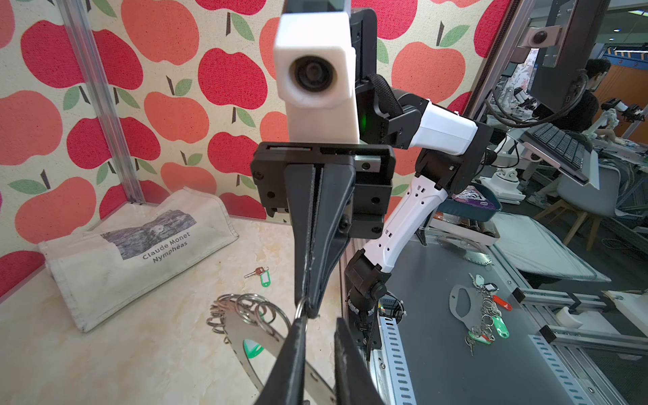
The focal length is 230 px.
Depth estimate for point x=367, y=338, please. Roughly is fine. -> 49 cm.
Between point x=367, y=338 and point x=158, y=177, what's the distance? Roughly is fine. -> Estimated: 80 cm.
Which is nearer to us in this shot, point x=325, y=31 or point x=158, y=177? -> Going with point x=325, y=31.
